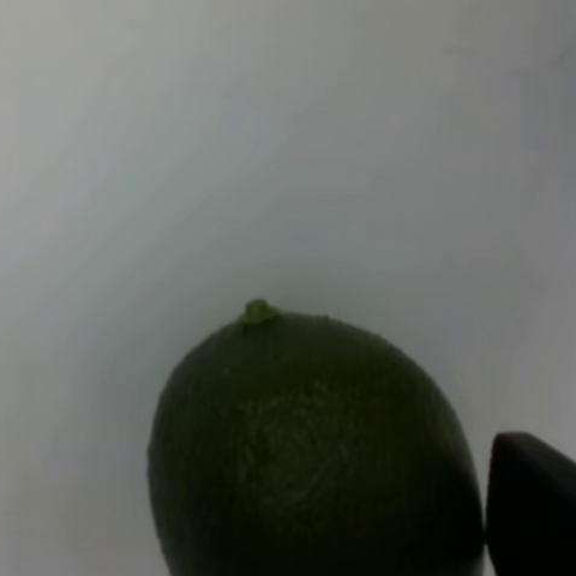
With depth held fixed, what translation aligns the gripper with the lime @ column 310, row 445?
0.9 centimeters right and 1.5 centimeters up
